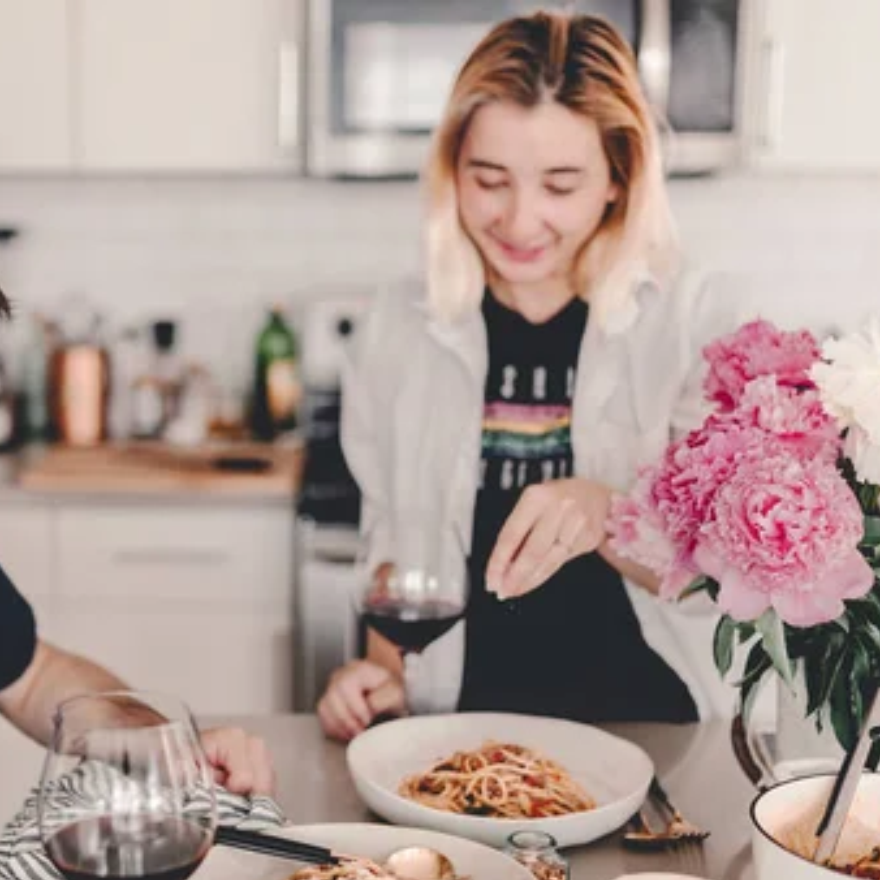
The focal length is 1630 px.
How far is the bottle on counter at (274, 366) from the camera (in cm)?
363.3
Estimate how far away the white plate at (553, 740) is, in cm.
161.4
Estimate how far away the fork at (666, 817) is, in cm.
146.1
